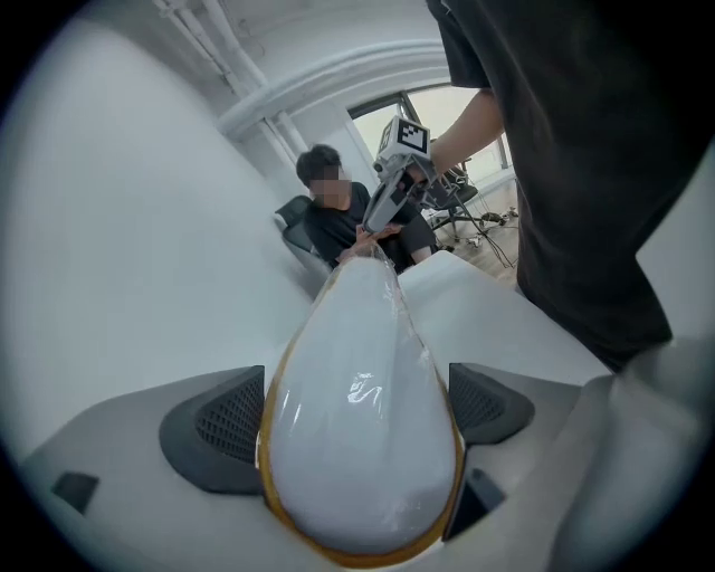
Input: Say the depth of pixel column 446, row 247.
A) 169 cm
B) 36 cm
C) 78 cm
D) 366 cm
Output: A) 169 cm
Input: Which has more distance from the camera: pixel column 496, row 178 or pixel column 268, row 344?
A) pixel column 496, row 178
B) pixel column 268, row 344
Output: A) pixel column 496, row 178
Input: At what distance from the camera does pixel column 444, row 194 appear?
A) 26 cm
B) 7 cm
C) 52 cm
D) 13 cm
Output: A) 26 cm
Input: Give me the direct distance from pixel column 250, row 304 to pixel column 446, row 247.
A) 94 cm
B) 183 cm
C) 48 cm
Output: B) 183 cm
